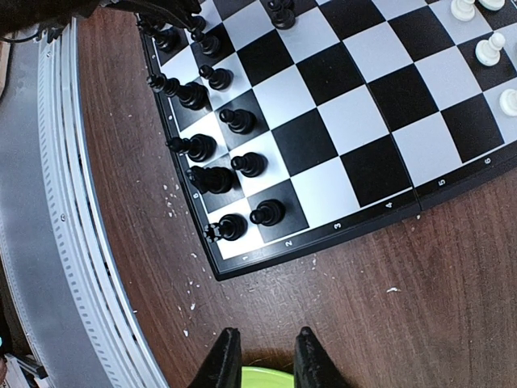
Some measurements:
4.3 centimetres wide hole, the black pawn seen at <270, 212> pass or not
Answer: yes
i need the depth for the black pawn seen at <270, 212>
Tell me briefly.
Answer: The z-distance from the camera to the black pawn seen at <270, 212> is 16.0 centimetres.
Give me the range from the camera to the board seen at <372, 99>. Tell me briefly.
Answer: The board seen at <372, 99> is at a depth of 14.0 centimetres.
